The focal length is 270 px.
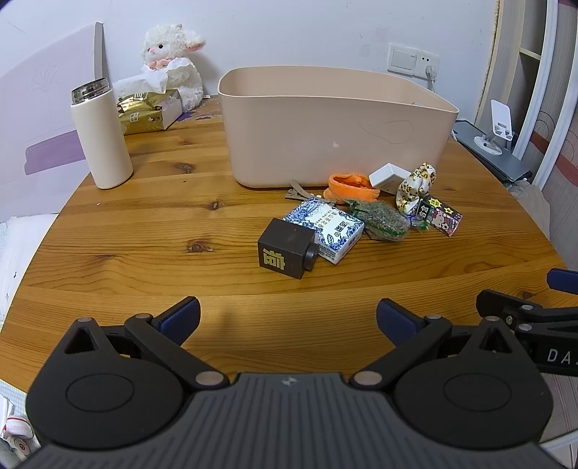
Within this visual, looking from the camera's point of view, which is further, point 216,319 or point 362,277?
point 362,277

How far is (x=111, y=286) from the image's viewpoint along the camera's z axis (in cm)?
21.0

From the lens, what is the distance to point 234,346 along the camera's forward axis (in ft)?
0.597

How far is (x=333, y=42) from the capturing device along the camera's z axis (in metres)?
0.564

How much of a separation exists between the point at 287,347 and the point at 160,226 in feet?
0.612

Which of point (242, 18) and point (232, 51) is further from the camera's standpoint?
point (232, 51)

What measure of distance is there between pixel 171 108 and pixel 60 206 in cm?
55.3

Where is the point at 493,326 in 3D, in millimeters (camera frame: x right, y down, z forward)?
(75, 34, 74)

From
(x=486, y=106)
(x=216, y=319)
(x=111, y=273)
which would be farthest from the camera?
(x=486, y=106)

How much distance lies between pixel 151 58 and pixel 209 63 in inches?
6.61

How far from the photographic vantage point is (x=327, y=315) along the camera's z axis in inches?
8.02

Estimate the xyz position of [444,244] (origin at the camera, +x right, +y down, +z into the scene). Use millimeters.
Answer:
(170, 9, 262)

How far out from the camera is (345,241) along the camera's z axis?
230 millimetres

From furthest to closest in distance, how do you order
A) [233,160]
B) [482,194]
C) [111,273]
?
[482,194]
[233,160]
[111,273]

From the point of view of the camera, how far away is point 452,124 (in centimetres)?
26.5

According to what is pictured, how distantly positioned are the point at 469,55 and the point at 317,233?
0.851 metres

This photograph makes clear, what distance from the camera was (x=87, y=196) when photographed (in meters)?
0.311

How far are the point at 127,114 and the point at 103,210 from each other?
0.272 metres

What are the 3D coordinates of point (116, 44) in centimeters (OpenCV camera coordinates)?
(-46.3, -51.1, 46.9)

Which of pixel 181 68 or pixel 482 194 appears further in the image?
pixel 181 68

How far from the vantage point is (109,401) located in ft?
0.141

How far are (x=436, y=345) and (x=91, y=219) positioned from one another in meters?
0.366

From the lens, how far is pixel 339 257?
0.232 metres
